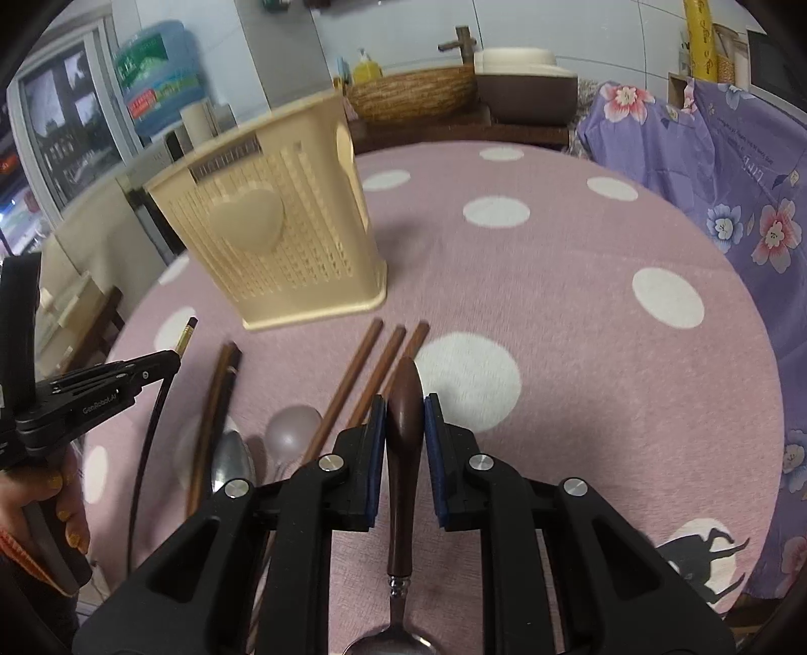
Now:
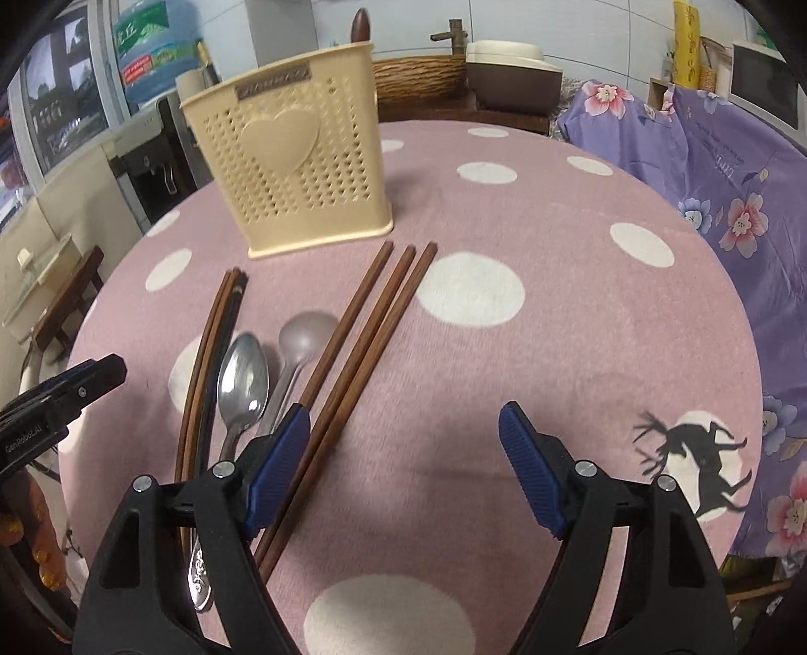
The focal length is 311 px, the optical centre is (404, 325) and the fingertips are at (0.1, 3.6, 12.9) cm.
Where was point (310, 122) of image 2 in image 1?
[272, 199]
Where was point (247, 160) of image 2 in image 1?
[218, 241]
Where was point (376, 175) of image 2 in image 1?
[355, 246]
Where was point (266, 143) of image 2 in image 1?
[232, 224]
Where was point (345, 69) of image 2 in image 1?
[298, 137]
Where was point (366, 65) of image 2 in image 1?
[322, 124]
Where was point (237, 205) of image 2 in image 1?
[220, 282]
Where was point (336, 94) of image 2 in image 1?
[293, 167]
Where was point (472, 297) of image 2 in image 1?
[460, 395]
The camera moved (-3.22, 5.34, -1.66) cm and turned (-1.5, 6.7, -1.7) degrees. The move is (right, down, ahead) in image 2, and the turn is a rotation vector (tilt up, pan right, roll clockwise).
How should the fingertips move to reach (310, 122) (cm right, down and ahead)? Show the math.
Same point in image 1: (272, 199)
Lens distortion: large, but it mostly cancels out here
Without the rotation = (272, 199) rotated by (1.5, -6.7, 1.7) degrees = (229, 177)
Parallax in x = 229 - 310 = -81 px
Pixels from centre = 229 - 404 = -175 px
Depth = (focal length * move right - pixels from centre * move ahead) / parallax = (311 * (-3.22) - (-175) * (-1.66)) / (-81) = (-1001.42 - 290.5) / (-81) = -1291.92 / (-81) = 15.9 cm
Right of the camera ≈ -5.9 cm
Down from the camera ≈ -12.8 cm
From the fingertips = (right, down, depth) - fingertips = (-5.9, -12.8, 15.9) - (0.1, 3.6, 12.9) = (-6.0, -16.4, 3.0) cm
Between the fingers? no
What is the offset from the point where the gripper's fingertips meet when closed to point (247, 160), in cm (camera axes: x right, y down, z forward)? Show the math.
Same point in image 1: (218, 241)
Lens distortion: large, but it mostly cancels out here
Without the rotation = (218, 241) rotated by (1.5, -6.7, 1.7) degrees = (166, 218)
Parallax in x = 166 - 247 = -81 px
Pixels from centre = 166 - 404 = -238 px
Depth = (focal length * move right - pixels from centre * move ahead) / parallax = (311 * (-3.22) - (-238) * (-1.66)) / (-81) = (-1001.42 - 395.08) / (-81) = -1396.5 / (-81) = 17.2 cm
Right of the camera ≈ -10.8 cm
Down from the camera ≈ -11.3 cm
From the fingertips = (right, down, depth) - fingertips = (-10.8, -11.3, 17.2) - (0.1, 3.6, 12.9) = (-10.9, -14.9, 4.3) cm
Between the fingers? no
